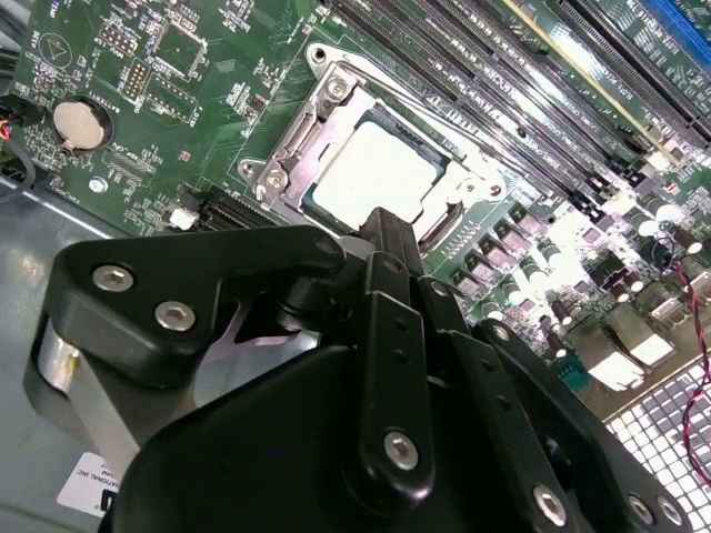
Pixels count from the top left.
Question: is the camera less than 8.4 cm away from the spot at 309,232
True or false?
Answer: false

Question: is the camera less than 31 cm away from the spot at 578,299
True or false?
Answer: true

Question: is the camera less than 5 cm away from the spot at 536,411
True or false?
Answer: false

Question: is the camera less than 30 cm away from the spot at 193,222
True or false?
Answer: true

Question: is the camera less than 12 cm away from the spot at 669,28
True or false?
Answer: false

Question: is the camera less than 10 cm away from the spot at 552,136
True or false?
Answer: false

